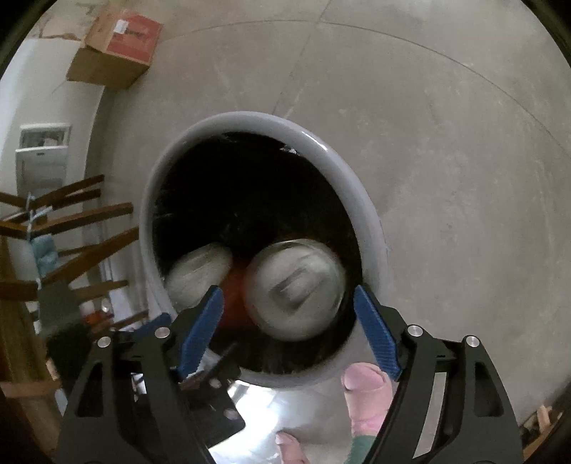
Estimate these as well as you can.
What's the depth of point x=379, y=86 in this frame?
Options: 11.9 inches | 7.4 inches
11.9 inches
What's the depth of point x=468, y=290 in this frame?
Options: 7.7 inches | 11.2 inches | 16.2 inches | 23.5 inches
11.2 inches
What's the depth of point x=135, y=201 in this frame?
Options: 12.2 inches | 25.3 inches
25.3 inches
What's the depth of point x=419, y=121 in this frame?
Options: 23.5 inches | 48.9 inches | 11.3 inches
11.3 inches
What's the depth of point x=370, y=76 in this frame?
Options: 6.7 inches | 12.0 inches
12.0 inches
